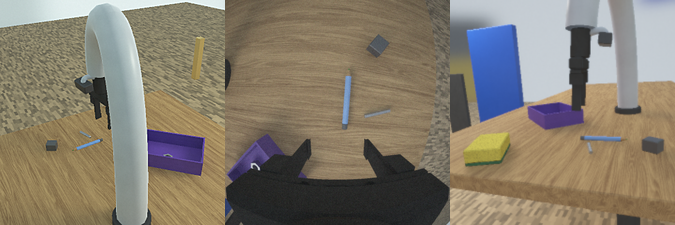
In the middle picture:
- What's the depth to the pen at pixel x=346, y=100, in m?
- 0.197 m from the camera.
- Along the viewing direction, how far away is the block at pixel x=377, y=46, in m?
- 0.170 m from the camera.
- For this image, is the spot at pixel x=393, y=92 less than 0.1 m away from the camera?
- no
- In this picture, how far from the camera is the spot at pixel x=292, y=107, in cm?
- The spot at pixel x=292, y=107 sits about 20.6 cm away.
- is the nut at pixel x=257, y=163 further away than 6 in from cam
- yes
